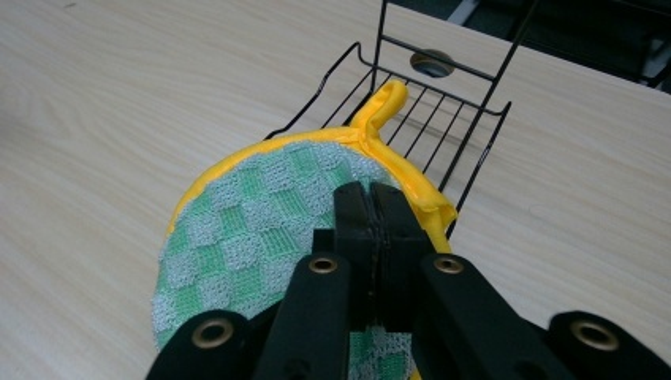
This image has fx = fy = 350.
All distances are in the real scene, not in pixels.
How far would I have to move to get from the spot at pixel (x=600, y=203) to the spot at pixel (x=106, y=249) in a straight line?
approx. 40.2 centimeters

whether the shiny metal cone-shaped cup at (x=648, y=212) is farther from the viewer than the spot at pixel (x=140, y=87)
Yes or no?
I can't tell, because I don't see any shiny metal cone-shaped cup.

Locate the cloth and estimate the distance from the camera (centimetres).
(x=261, y=230), 10.8 centimeters

